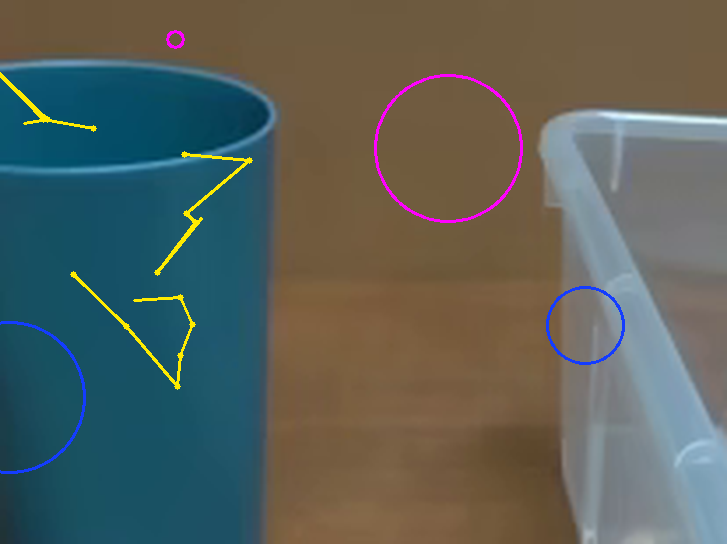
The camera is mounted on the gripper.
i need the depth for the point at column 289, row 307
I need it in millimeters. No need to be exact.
592 mm
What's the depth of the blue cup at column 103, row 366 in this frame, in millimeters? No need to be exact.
276 mm
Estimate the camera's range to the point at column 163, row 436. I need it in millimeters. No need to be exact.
289 mm
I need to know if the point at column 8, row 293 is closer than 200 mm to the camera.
no
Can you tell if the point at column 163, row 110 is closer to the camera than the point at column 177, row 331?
no
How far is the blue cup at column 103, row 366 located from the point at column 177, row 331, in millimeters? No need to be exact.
18 mm
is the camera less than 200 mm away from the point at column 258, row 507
no
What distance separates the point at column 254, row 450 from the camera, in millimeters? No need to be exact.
316 mm
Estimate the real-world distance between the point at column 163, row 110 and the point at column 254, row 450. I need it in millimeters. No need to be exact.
95 mm
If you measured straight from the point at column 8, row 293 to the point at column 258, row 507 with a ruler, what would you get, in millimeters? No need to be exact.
99 mm
